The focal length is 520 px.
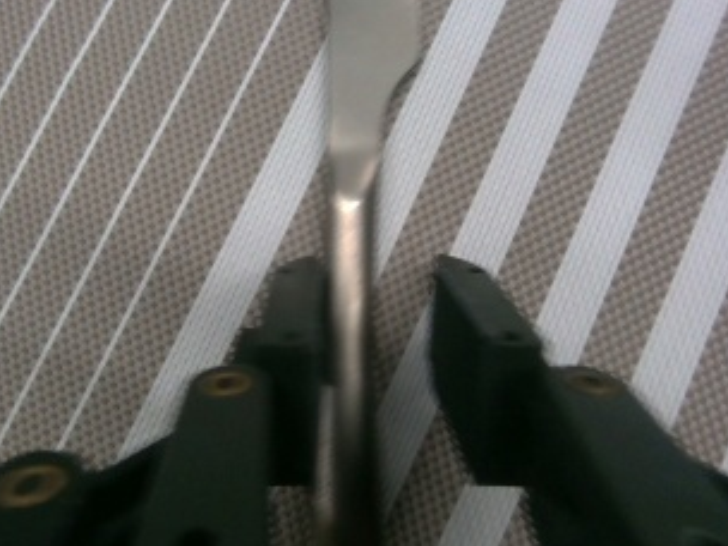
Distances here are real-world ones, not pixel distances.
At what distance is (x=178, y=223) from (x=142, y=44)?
4.3 cm

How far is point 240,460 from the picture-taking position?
0.054 meters

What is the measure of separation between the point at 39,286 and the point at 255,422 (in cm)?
7.8

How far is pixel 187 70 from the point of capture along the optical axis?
4.53 inches

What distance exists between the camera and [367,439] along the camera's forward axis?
0.091m

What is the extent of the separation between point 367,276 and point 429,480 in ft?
0.143

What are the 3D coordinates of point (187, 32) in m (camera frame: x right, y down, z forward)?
(-0.040, -0.055, 0.116)

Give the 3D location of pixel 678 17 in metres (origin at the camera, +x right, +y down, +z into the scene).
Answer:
(0.070, -0.057, 0.120)

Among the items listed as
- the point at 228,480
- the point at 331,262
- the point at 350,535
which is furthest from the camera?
the point at 331,262

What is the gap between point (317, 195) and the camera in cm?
11.4

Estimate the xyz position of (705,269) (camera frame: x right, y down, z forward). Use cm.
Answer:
(7.2, -0.1, 11.5)

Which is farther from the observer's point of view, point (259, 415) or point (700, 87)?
point (700, 87)

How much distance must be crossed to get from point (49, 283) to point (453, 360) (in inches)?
3.46

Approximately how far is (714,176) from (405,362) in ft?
0.256

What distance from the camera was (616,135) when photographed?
0.117m

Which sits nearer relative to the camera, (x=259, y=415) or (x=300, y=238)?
(x=259, y=415)

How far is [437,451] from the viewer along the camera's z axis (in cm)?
10.9

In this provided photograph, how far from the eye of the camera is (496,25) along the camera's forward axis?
11.8 centimetres

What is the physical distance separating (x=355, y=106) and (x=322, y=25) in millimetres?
22

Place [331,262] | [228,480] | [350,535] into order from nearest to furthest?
[228,480]
[350,535]
[331,262]

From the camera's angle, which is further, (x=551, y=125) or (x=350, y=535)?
(x=551, y=125)

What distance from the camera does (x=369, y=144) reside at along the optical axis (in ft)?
0.368

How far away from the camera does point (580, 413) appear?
0.064 m
